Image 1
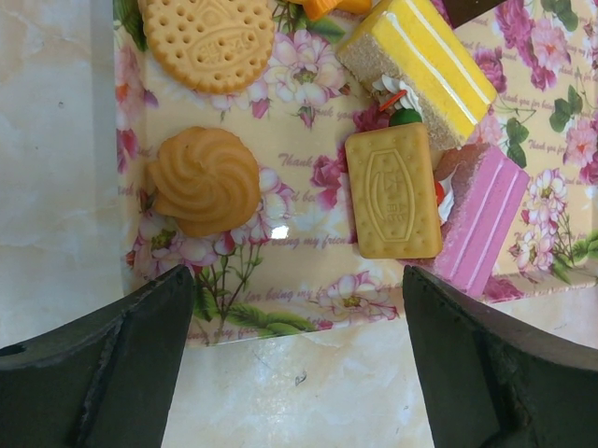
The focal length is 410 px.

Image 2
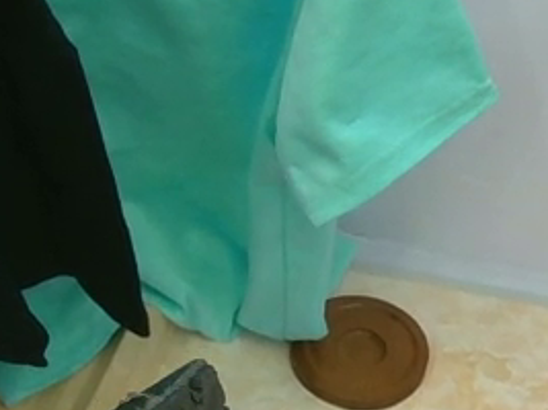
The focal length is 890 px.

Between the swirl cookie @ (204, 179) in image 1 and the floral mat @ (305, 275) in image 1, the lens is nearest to the swirl cookie.
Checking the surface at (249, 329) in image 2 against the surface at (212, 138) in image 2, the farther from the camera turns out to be the surface at (249, 329) in image 2.
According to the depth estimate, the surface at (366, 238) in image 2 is 79.7 centimeters from the camera.
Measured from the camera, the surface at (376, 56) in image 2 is 44.8 centimeters away.
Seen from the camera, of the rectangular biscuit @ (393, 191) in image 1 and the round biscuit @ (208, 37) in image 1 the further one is the rectangular biscuit.
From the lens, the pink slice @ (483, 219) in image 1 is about 18.2 centimeters away.
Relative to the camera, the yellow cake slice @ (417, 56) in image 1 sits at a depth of 16.2 centimeters.
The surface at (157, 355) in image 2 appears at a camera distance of 68.4 centimeters.
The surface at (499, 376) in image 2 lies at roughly 68.4 centimeters from the camera.
